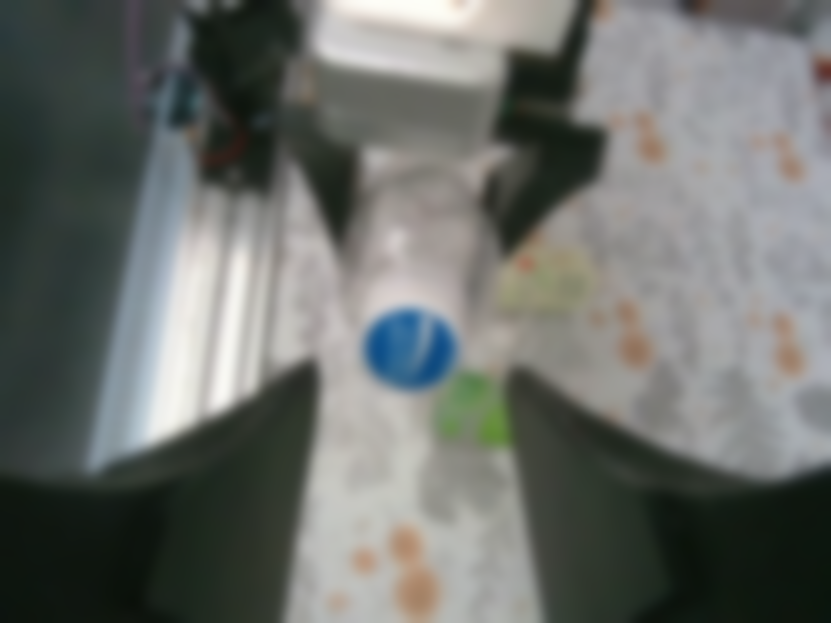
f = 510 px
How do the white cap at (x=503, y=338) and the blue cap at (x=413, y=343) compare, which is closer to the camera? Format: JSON {"estimate": "blue cap"}
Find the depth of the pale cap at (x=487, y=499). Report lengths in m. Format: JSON {"estimate_m": 0.473}
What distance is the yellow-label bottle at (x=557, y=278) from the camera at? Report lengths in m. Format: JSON {"estimate_m": 0.488}
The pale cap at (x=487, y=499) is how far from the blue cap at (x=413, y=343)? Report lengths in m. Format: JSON {"estimate_m": 0.383}
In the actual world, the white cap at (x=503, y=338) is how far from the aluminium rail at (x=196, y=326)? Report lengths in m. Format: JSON {"estimate_m": 0.295}
